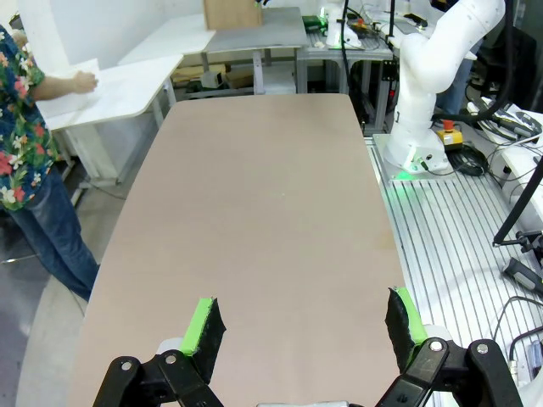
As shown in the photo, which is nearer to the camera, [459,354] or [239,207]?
[459,354]

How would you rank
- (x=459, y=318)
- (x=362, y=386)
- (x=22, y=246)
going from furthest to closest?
(x=22, y=246), (x=459, y=318), (x=362, y=386)

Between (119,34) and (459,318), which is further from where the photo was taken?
(119,34)

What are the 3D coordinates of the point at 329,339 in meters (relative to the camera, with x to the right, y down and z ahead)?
(0.088, 0.208, 0.457)

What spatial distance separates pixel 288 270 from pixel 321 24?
7.266ft

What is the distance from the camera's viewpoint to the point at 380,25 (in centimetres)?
201.4

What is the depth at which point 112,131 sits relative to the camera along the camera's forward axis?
6.824 ft

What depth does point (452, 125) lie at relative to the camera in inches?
36.63

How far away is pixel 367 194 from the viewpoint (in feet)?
2.169

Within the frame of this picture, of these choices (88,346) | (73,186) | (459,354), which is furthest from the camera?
(73,186)

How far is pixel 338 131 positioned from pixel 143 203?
548mm

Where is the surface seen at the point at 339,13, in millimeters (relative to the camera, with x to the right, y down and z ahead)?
(414, -1244, 1650)

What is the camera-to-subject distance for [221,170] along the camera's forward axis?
74.3 centimetres

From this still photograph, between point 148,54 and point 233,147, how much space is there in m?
1.550

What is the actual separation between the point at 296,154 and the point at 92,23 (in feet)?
6.408

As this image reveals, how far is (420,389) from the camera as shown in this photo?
0.068 metres

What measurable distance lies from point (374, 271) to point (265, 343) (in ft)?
0.768

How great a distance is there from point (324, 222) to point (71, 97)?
1298 mm

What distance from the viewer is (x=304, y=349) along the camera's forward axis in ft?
1.471

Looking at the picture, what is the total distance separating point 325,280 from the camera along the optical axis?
53.0 cm

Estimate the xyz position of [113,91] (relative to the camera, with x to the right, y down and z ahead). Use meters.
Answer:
(-0.738, -0.542, 1.201)

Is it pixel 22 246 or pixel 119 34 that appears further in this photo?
pixel 119 34

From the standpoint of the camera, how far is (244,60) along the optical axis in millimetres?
2620
